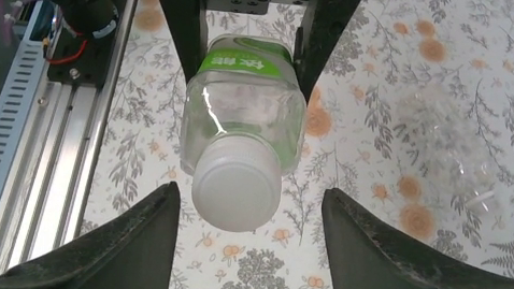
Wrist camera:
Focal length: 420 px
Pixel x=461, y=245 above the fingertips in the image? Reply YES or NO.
NO
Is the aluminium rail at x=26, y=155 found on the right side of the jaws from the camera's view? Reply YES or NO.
NO
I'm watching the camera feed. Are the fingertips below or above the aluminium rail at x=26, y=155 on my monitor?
below
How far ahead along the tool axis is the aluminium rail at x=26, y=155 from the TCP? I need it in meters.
around 0.220 meters
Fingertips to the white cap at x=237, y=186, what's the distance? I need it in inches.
around 0.2 inches
